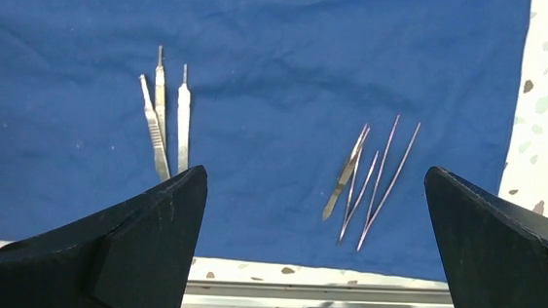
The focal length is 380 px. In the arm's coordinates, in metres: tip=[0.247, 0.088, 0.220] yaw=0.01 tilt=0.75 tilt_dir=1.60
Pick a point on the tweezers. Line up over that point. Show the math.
Tweezers: pixel (376, 183)
Where the gripper would land: (322, 120)
Gap right in the picture: about 0.050 m
Gap up in the picture: about -0.060 m
Picture right, in the arm's axes = (cos(yaw), sin(yaw)) = (cos(0.01), sin(0.01)) = (1.000, 0.010)
Picture up, in the arm's axes = (-sin(yaw), cos(yaw)) = (-0.010, 1.000)
Move = gap right * picture right + gap up * picture up = 0.050 * (1.000, 0.010) + (-0.060) * (-0.010, 1.000) = (0.051, -0.059) m
New position = tip + move = (0.247, 0.088) + (0.051, -0.059) = (0.298, 0.029) m
Length of the move = sqrt(0.051^2 + (-0.059)^2) = 0.078 m
Lined up before the move (within 0.02 m)? 0.078 >= 0.02, so no
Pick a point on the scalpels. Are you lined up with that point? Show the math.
Scalpels: pixel (160, 95)
Where the gripper would land: (322, 120)
Gap right in the picture: about -0.145 m
Gap up in the picture: about 0.022 m
Picture right, in the arm's axes = (cos(yaw), sin(yaw)) = (cos(0.01), sin(0.01)) = (1.000, 0.010)
Picture up, in the arm's axes = (-sin(yaw), cos(yaw)) = (-0.010, 1.000)
Move = gap right * picture right + gap up * picture up = -0.145 * (1.000, 0.010) + 0.022 * (-0.010, 1.000) = (-0.145, 0.021) m
New position = tip + move = (0.247, 0.088) + (-0.145, 0.021) = (0.102, 0.109) m
Length of the move = sqrt((-0.145)^2 + 0.021^2) = 0.147 m
Lined up (within 0.02 m)? 0.147 >= 0.02, so no
